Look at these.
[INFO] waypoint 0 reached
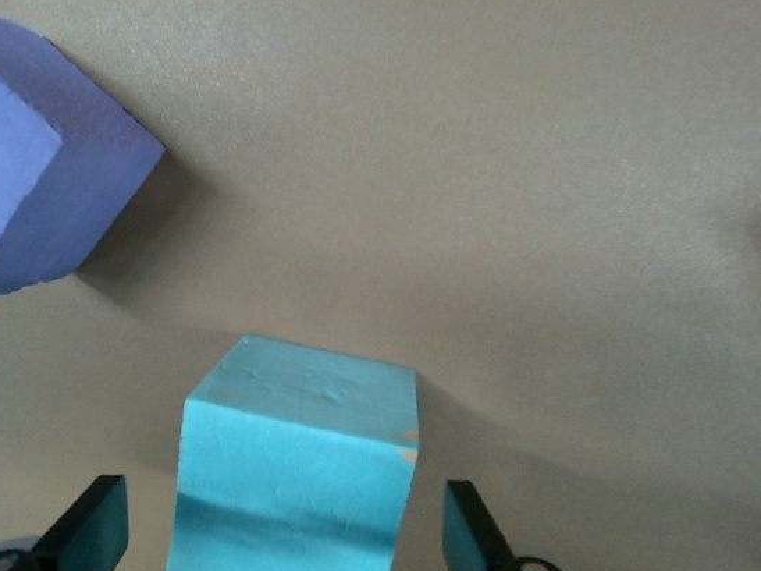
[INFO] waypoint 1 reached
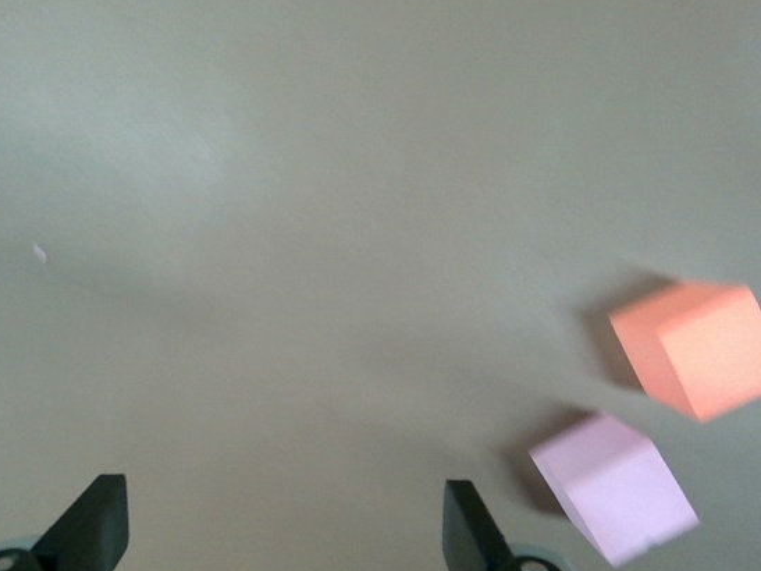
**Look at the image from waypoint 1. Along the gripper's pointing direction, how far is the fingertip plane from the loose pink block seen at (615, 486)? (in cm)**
16 centimetres

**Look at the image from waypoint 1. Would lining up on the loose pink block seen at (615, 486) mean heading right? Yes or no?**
yes

